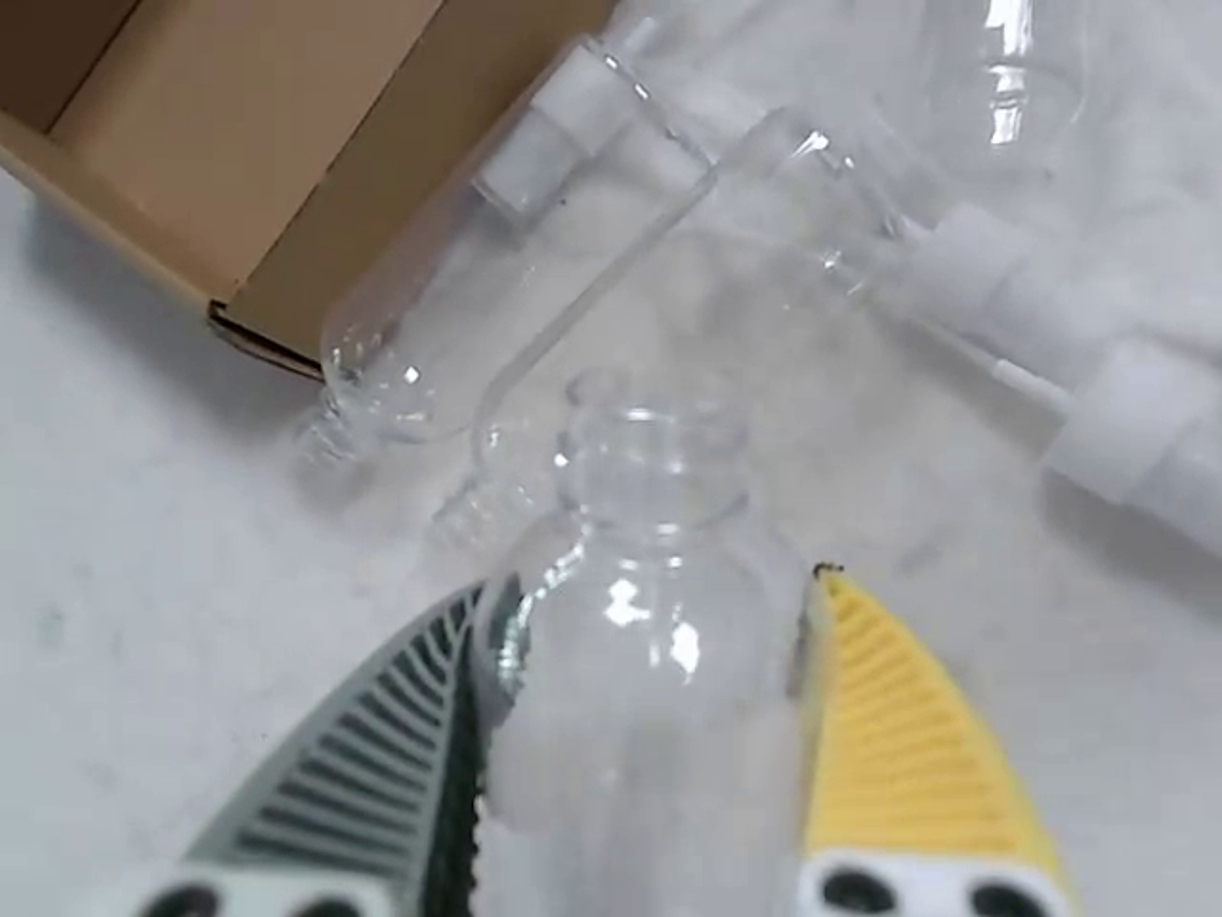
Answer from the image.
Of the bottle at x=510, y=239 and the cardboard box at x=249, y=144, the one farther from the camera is the cardboard box.
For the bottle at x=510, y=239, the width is four centimetres.
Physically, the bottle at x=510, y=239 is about twelve centimetres in length.
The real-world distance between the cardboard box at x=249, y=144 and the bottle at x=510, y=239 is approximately ten centimetres.
